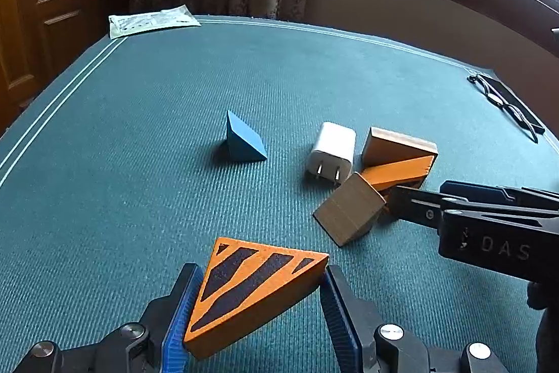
**Question:** How wide is the brown block at (x=347, y=215), so I know how far to open the claw?
**Answer:** The breadth of the brown block at (x=347, y=215) is about 3.9 cm.

**Question:** Width across the white charger, please.
**Answer:** The real-world width of the white charger is close to 2.8 cm.

**Question:** Not the pixel distance, the real one: how far is the white charger at (x=330, y=159) from the brown block at (x=347, y=215)?
**Answer:** Going straight from the white charger at (x=330, y=159) to the brown block at (x=347, y=215) covers 4.5 cm.

